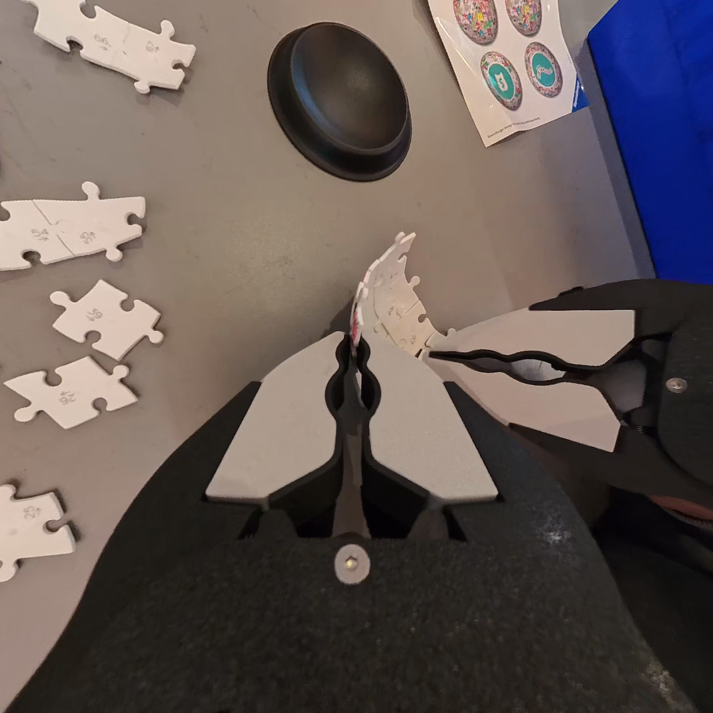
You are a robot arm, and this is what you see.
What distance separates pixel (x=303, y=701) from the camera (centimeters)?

3.7 centimeters.

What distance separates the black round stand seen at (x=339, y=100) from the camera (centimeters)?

16.7 centimeters.

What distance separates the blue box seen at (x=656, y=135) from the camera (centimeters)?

26.3 centimeters.

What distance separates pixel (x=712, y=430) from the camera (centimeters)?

11.1 centimeters.

